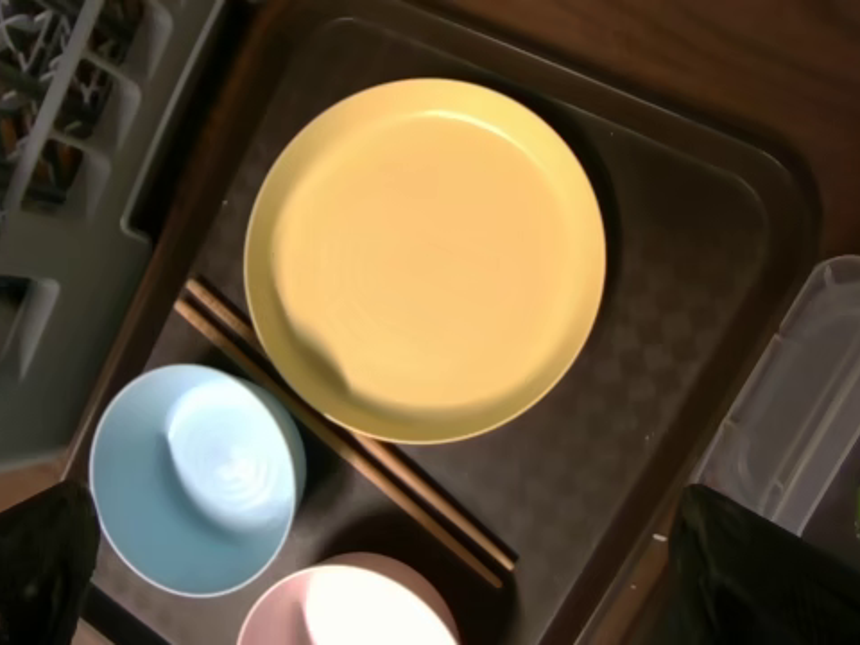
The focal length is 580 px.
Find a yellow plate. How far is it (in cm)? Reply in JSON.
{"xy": [427, 232], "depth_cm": 31.2}
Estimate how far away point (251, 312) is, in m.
0.32
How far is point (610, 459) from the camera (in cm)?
29.2
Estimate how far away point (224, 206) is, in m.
0.34
